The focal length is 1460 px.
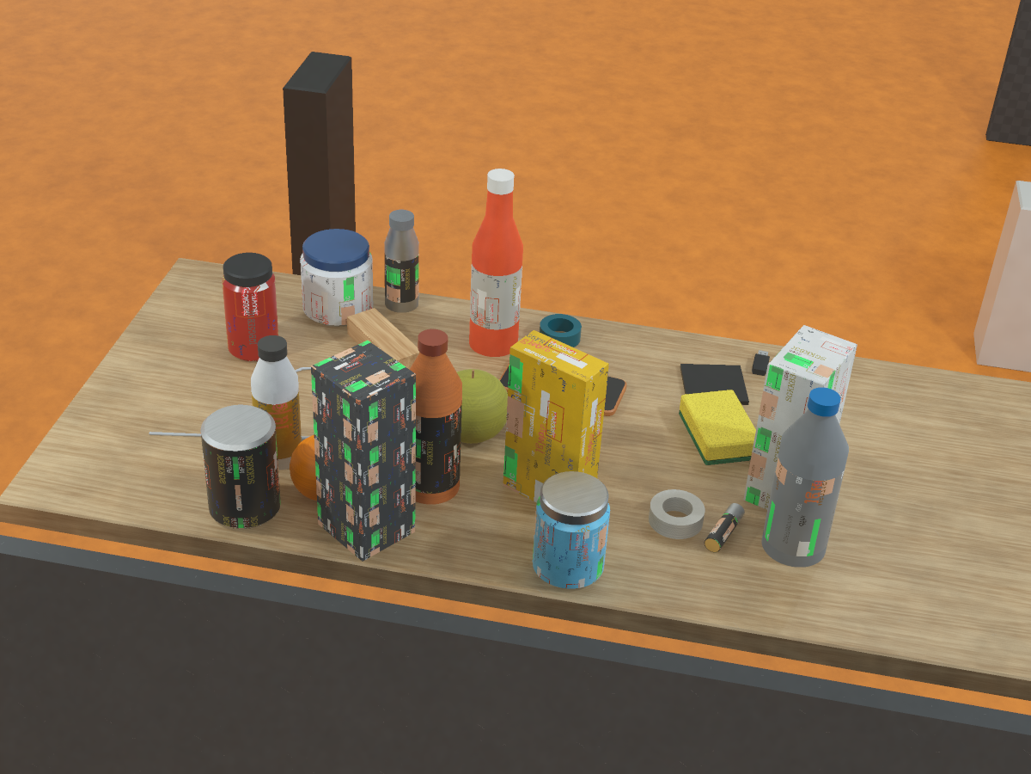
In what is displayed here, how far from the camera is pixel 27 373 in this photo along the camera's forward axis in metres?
3.103

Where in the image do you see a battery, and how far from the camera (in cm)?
(724, 527), 150.8 cm

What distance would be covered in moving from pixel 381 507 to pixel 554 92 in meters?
3.075

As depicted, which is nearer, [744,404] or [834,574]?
[834,574]

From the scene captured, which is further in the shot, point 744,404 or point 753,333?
point 753,333

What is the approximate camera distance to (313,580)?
8.655 ft

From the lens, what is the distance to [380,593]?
8.593 ft

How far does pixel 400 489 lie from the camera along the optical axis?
1456mm

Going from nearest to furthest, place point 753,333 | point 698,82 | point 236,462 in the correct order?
point 236,462 → point 753,333 → point 698,82

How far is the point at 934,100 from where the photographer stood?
4424mm

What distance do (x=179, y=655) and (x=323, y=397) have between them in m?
0.297

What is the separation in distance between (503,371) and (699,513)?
33.9 cm

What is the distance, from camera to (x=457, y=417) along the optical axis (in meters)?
1.495

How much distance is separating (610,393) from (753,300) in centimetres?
183.2

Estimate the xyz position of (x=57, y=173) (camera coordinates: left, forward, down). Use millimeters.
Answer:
(1196, 3812, -557)

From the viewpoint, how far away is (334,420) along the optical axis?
4.584ft

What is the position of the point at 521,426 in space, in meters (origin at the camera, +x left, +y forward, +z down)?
(-0.007, 1.511, 0.041)

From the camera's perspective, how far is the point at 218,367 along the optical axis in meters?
1.724
